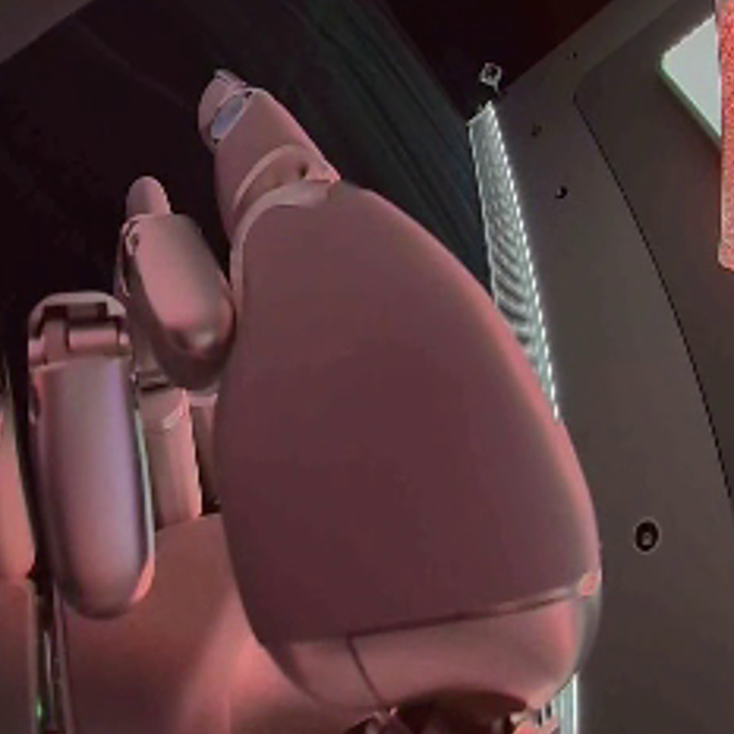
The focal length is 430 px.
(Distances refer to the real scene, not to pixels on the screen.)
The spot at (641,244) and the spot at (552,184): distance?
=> 0.65 m
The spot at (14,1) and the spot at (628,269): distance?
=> 1.96 m
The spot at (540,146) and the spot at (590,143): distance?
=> 0.34 m
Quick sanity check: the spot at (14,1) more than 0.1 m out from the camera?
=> yes
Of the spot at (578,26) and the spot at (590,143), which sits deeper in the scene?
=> the spot at (578,26)
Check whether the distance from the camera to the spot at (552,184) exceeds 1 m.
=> yes
